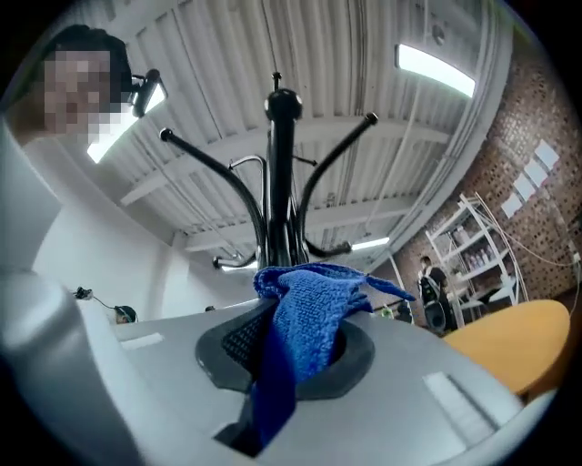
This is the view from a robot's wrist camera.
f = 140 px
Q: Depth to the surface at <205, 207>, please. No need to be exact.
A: About 233 cm.
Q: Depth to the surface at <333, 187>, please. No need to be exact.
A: About 230 cm.
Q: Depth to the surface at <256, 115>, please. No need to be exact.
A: About 124 cm.
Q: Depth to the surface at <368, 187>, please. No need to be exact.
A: About 234 cm.
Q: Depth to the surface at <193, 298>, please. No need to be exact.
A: About 286 cm.
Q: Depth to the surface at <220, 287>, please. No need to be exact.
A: About 409 cm.
